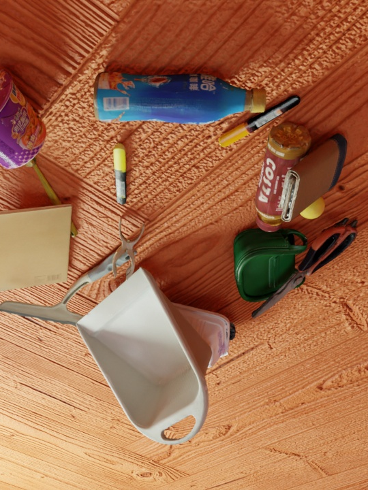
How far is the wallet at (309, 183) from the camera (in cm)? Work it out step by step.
Edge pixels: (343, 136), (283, 221)
Actual span across the line of sight: about 14.4 cm
Span in the image = sqrt((343 - 283)^2 + (221 - 136)^2) = 104 px
Focal length: about 630 px
Distance from the camera = focal length * actual span / span in the image = 630 * 14.4 / 104 = 87.2 cm
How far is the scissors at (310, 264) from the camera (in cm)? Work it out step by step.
Edge pixels: (252, 312), (356, 222)
Actual span across the line of sight: about 22.1 cm
Span in the image = sqrt((356 - 252)^2 + (312 - 222)^2) = 138 px
Distance from the camera = focal length * actual span / span in the image = 630 * 22.1 / 138 = 100.9 cm
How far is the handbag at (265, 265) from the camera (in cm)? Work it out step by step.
Edge pixels: (232, 246), (307, 246)
Actual span across the line of sight: about 12.2 cm
Span in the image = 307 - 232 = 75 px
Distance from the camera = focal length * actual span / span in the image = 630 * 12.2 / 75 = 102.5 cm
